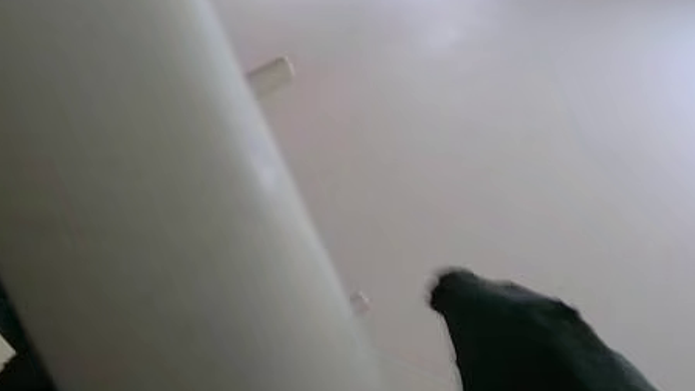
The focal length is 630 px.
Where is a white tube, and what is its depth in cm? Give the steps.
Position in the image: (39, 11)
Edges: (6, 286), (275, 149)
Span in the image = √((275 - 6)² + (286 - 149)²) = 302 px
True span ≈ 3.0 cm
Depth = focal length · true span / span in the image = 630 · 3.0 / 302 = 6.3 cm
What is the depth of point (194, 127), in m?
0.06
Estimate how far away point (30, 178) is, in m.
0.06
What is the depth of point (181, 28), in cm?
6.0
